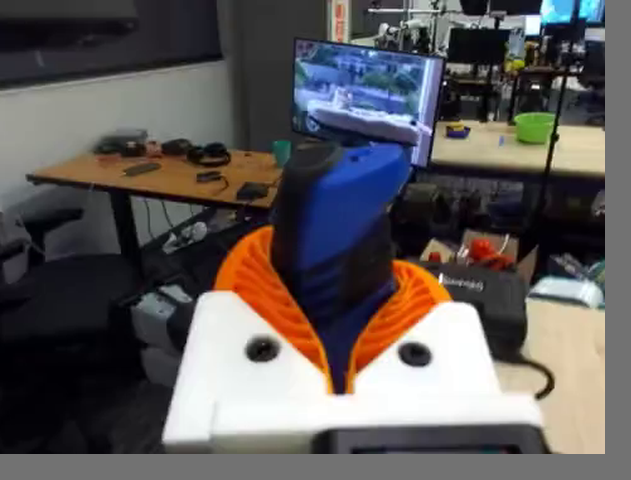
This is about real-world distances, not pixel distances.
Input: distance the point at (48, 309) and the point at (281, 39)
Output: Straight line: 7.3 feet.
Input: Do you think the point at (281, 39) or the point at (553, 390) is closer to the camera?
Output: Pretty sure it's the point at (553, 390).
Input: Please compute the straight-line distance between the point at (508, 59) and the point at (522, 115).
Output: The distance is about 9.8 feet.
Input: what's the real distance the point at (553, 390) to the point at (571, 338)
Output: My estimate is 0.5 feet.
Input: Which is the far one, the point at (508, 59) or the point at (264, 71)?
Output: I'd go with the point at (508, 59).
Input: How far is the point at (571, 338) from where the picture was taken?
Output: Roughly 2.6 feet from the viewpoint.
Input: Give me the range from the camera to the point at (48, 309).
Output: 5.2 feet, roughly.
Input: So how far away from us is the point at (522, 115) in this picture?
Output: It's about 7.9 feet away.
